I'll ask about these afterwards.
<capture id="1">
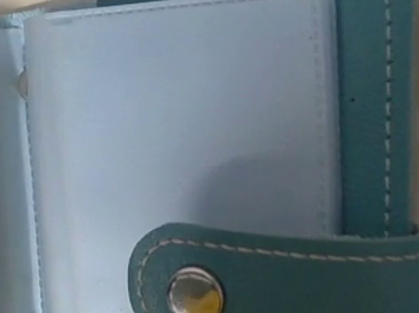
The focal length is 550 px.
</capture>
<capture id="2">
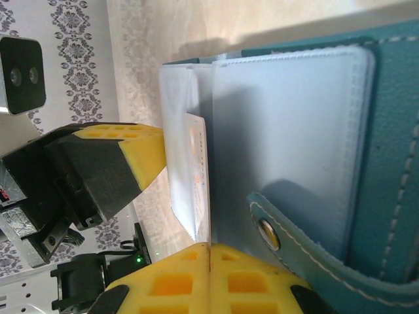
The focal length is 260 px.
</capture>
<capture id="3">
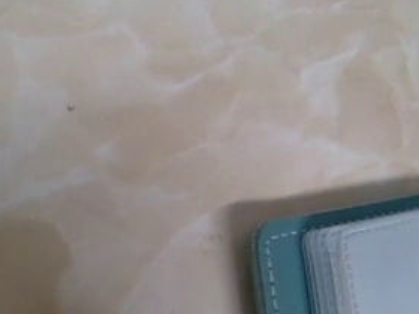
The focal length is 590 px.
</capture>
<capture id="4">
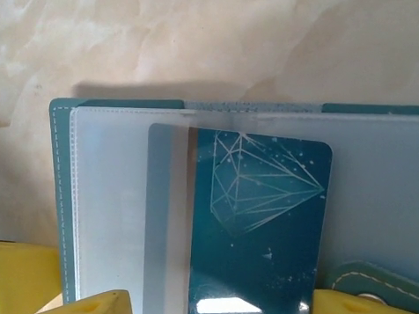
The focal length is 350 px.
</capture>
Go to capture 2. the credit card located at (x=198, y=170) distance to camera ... 10.0 cm
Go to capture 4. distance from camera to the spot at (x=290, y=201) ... 8.7 cm
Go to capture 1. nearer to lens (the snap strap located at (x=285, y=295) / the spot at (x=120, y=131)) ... The snap strap located at (x=285, y=295)
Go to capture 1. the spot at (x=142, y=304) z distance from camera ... 9.2 cm
